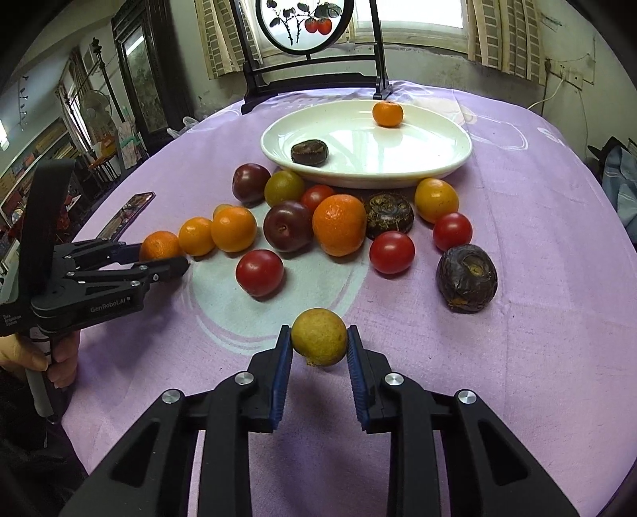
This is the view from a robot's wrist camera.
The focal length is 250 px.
In a camera coordinate system whose z axis points into the scene, would the small orange at pixel (387,113) sit at a higher z than the small yellow-green fruit at pixel (319,337)?
Yes
Would it be accurate to say the small yellow-green fruit at pixel (319,337) is farther from the camera than the dark wrinkled fruit at pixel (309,152)?
No
